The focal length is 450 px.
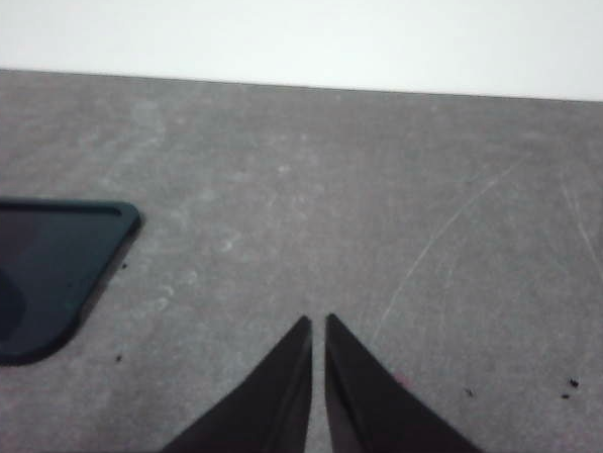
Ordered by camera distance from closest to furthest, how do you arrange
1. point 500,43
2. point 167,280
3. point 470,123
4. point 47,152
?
point 167,280 < point 47,152 < point 470,123 < point 500,43

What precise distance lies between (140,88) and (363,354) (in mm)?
647

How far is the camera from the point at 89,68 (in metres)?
0.70

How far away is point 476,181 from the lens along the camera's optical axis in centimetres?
45.4

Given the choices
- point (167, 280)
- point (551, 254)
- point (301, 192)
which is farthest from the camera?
point (301, 192)

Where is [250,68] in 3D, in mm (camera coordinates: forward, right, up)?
(685, -76, 238)

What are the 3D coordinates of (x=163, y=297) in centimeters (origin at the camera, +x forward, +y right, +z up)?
(30.6, -9.2, -4.7)

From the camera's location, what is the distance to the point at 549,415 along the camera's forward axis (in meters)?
0.24

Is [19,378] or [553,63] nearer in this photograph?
[19,378]

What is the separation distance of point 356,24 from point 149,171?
37.5cm

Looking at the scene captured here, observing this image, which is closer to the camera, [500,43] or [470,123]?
[470,123]

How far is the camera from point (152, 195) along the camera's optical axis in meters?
0.41

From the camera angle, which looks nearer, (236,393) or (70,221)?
(236,393)

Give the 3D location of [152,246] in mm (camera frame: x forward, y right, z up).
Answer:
(351, -114, -15)

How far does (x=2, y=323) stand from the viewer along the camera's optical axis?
0.28 metres

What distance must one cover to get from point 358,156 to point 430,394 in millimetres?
300

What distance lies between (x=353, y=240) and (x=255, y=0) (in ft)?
1.42

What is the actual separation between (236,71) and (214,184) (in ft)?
1.05

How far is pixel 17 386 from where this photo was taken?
0.25 metres

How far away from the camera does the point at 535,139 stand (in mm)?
550

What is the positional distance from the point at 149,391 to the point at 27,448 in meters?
0.06

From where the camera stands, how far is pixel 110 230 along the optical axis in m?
0.36

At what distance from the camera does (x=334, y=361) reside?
0.318 feet
